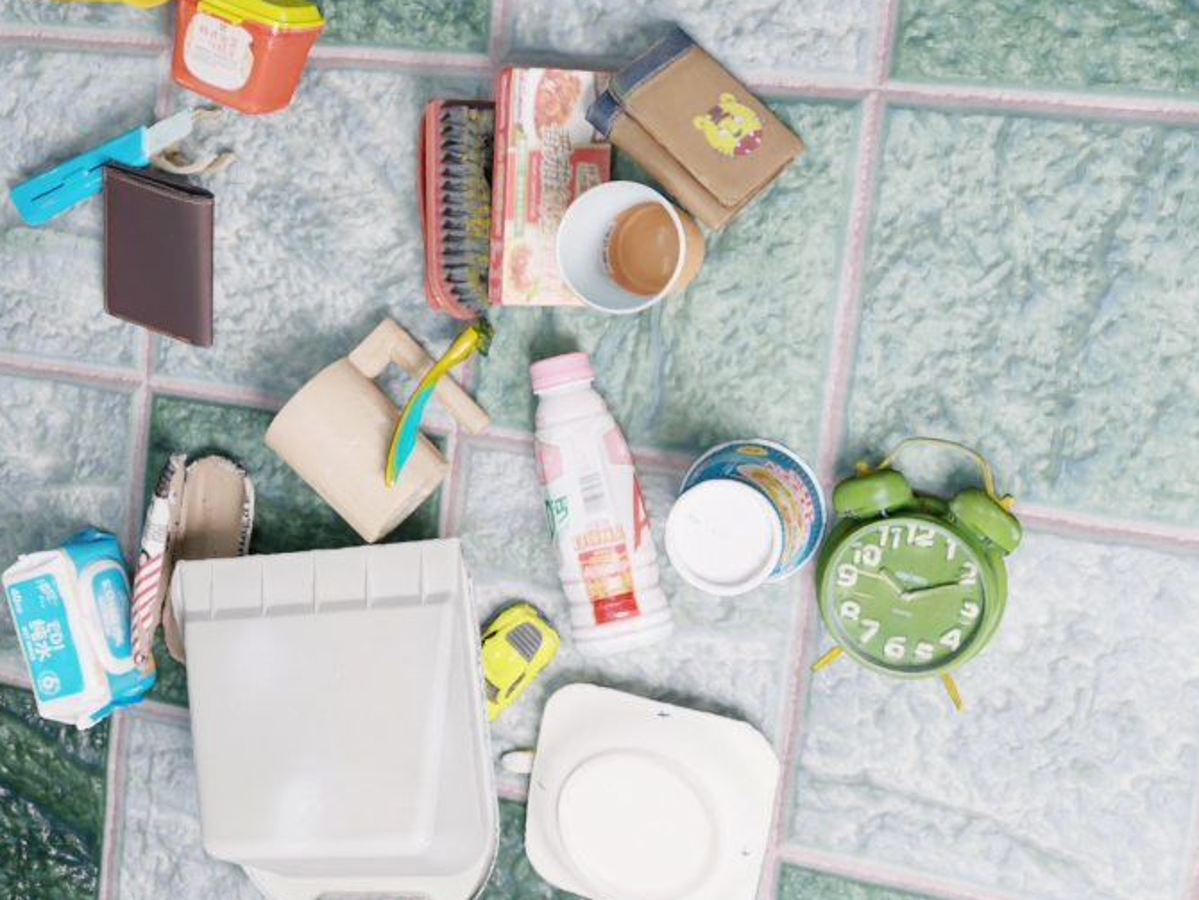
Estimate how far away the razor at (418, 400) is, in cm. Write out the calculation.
Opposite edges: (488, 319), (382, 473)
Actual size across the line of sight ≈ 12.5 cm
Size in the image = √((488 − 382)² + (473 − 319)²) = 187 px
Focal length ≈ 1640 px
Depth = focal length × actual size / size in the image = 1640 × 12.5 / 187 = 109.6 cm
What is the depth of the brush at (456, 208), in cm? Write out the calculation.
Opposite edges: (458, 98), (452, 316)
Actual size across the line of sight ≈ 14.7 cm
Size in the image = √((458 − 452)² + (316 − 98)²) = 218 px
Depth = focal length × actual size / size in the image = 1640 × 14.7 / 218 = 110.6 cm
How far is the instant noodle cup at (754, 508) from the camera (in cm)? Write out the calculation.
Opposite edges: (666, 519), (825, 519)
Actual size across the line of sight ≈ 9.9 cm
Size in the image = 825 − 666 = 159 px
Depth = focal length × actual size / size in the image = 1640 × 9.9 / 159 = 102.1 cm
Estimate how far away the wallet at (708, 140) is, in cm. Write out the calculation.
Opposite edges: (626, 65), (763, 191)
Actual size across the line of sight ≈ 11.7 cm
Size in the image = √((763 − 626)² + (191 − 65)²) = 186 px
Depth = focal length × actual size / size in the image = 1640 × 11.7 / 186 = 103.2 cm
